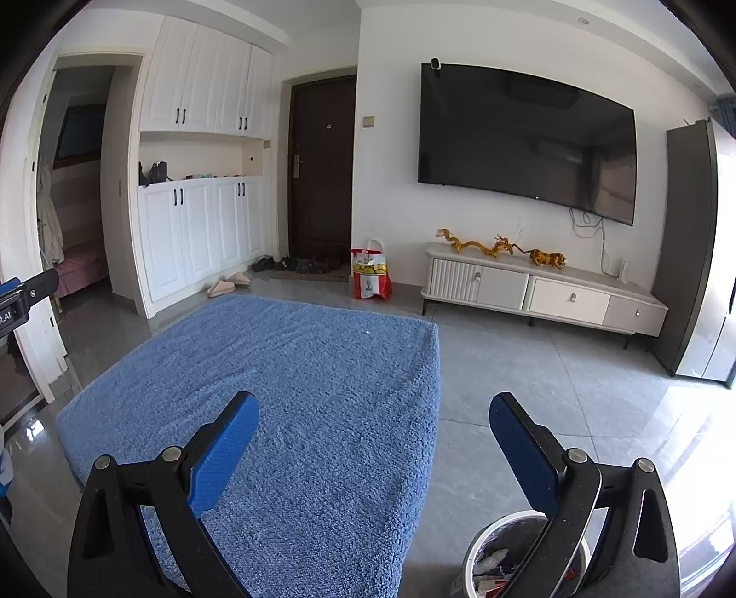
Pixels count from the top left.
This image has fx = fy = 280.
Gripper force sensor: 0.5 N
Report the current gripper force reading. 0.5 N
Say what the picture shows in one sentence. It shows a wide-angle view of a home living room, with a robotic gripper's two fingers in the foreground.
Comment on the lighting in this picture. Bright daylight, with glare on the floor at right
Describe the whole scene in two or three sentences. A living room with a grey tiled floor is seen past two gripper fingers with blue pads, with a fluffy blue covering on the left and a bin at the bottom. A large television hangs on the wall above a low pale cabinet topped with golden dragon-like ornaments. White cupboards, a dark door and some shoes are on the left side of the background, and a tall grey appliance or cabinet stands on the right.
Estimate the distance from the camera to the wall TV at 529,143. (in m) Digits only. 1.34
